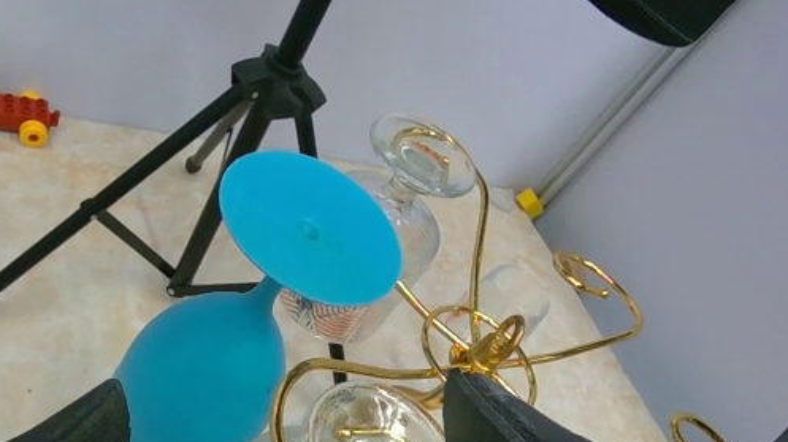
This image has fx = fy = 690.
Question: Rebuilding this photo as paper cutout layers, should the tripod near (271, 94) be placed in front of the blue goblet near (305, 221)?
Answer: No

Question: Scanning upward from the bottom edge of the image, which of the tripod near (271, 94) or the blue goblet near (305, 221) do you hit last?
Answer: The tripod

